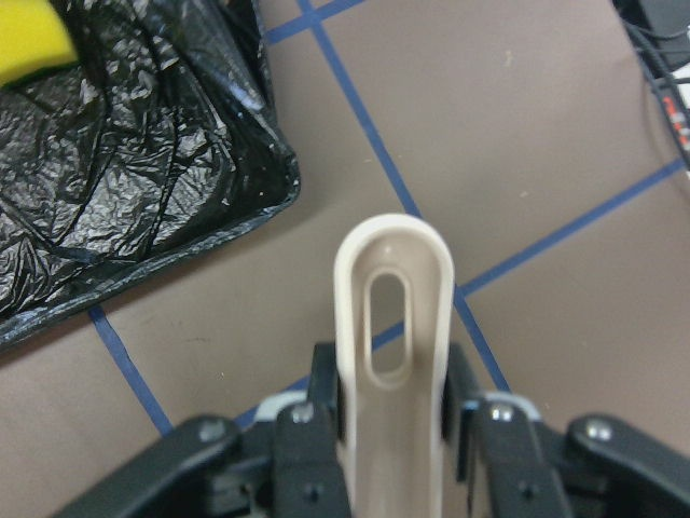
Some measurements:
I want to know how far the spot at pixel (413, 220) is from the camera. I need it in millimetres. The spot at pixel (413, 220) sits about 140mm away.
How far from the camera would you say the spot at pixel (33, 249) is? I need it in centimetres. It's 33.2cm away.
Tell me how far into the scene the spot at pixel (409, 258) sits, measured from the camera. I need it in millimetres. Estimated at 153mm.
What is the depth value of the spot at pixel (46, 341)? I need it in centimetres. Around 33.3cm.
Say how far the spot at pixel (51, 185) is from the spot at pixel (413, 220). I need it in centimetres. 29.6cm
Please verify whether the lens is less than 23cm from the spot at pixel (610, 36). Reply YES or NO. NO.
